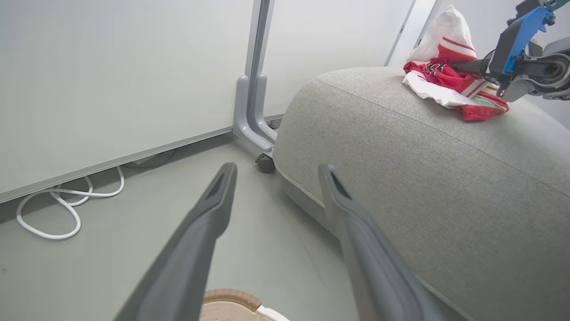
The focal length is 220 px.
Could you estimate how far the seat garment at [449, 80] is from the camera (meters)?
0.349 meters.

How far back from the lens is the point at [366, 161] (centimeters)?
34.9 centimeters.

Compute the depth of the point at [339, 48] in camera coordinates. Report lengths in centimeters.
91.7 centimeters.

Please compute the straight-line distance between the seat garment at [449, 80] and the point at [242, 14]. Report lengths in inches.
18.5 inches.

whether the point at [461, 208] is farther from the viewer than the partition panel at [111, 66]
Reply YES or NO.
NO.

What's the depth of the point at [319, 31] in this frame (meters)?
0.770 meters.

